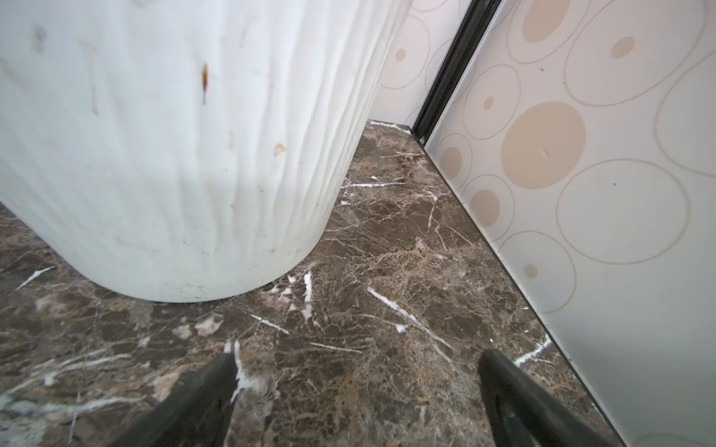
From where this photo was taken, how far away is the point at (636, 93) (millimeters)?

Approx. 250 millimeters

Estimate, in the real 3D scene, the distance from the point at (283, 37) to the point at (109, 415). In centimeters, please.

Approx. 18.9 centimeters

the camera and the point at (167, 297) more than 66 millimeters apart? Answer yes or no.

Yes

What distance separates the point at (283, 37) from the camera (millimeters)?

Approx. 77 millimeters

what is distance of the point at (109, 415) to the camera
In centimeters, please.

Approx. 13.0 centimeters

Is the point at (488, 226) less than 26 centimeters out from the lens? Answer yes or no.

No

